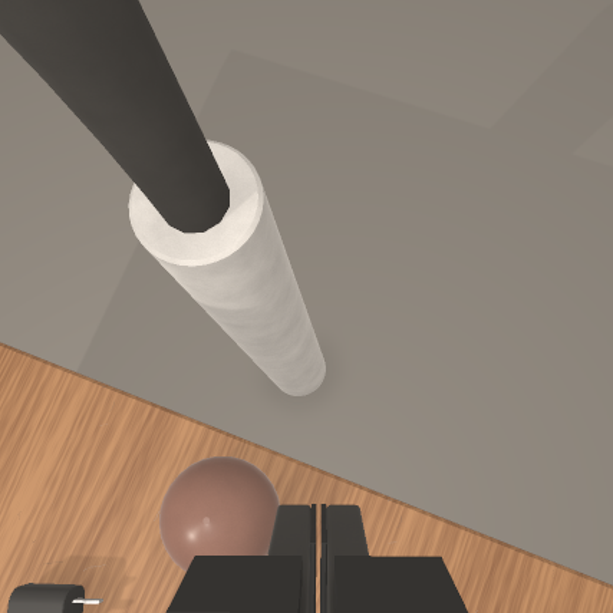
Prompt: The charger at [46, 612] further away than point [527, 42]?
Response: No

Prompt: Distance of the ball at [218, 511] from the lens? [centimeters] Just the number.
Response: 32.3

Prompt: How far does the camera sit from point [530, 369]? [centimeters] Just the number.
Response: 102.1

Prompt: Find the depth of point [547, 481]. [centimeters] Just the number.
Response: 97.3

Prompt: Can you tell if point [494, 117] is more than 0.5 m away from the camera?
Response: Yes

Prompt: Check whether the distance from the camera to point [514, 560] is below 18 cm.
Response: No

